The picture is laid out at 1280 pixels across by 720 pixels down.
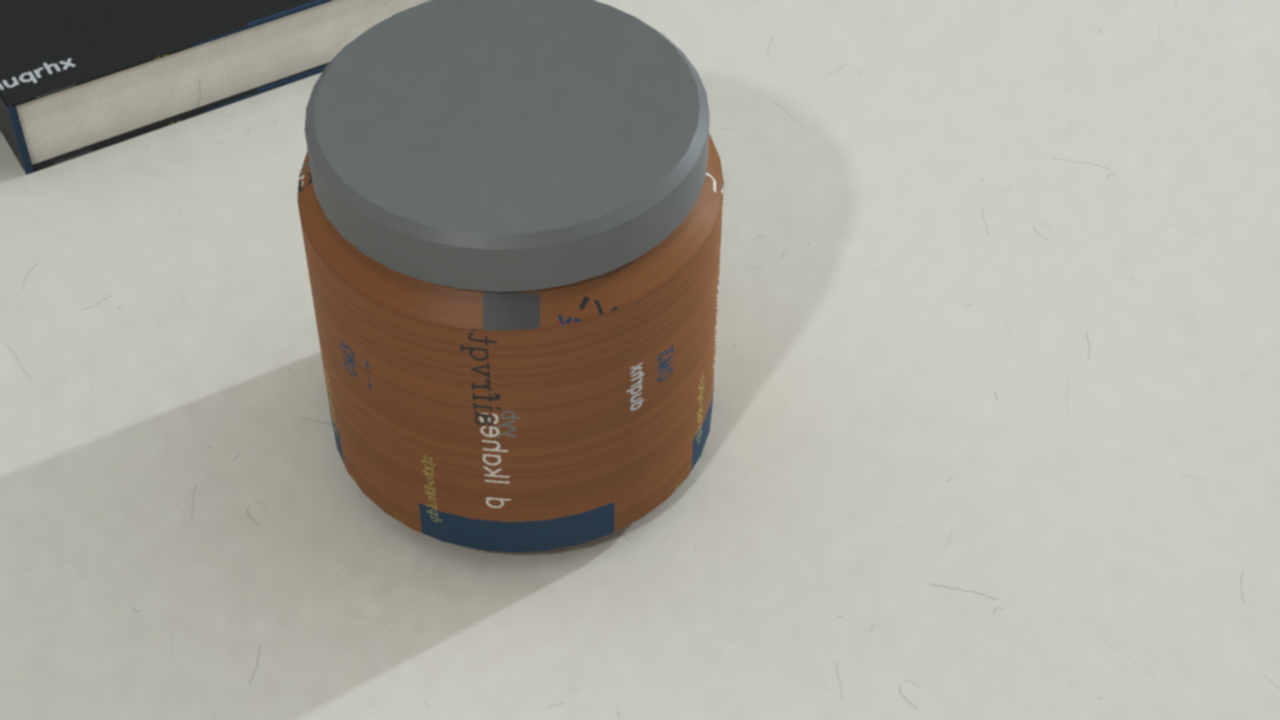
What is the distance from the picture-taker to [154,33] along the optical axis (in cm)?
52.9

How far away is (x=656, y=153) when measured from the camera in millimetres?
388

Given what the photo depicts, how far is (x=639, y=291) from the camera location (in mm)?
389

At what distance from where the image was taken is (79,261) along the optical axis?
50.2cm

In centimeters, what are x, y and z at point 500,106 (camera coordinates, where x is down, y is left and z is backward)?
(-5.1, 2.8, -39.7)

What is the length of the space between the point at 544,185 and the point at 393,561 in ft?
0.34

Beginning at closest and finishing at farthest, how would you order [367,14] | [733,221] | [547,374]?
[547,374] → [733,221] → [367,14]

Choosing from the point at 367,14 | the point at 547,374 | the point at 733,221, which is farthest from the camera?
the point at 367,14

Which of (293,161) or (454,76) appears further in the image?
(293,161)

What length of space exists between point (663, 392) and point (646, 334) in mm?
22

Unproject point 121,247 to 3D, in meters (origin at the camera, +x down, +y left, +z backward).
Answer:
(-0.029, 0.132, -0.506)

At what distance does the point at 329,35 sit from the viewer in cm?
55.1

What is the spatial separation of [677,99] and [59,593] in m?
0.17

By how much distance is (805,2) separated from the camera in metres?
0.58

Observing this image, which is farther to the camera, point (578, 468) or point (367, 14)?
point (367, 14)

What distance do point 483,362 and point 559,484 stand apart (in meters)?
0.04

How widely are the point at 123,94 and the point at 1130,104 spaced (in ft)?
0.90

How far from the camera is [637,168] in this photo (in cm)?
38.5

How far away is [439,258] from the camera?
376 mm

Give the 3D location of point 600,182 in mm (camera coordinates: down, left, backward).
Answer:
(-34, 8, -382)

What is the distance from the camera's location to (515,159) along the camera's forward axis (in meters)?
0.39

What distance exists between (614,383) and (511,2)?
0.281 ft
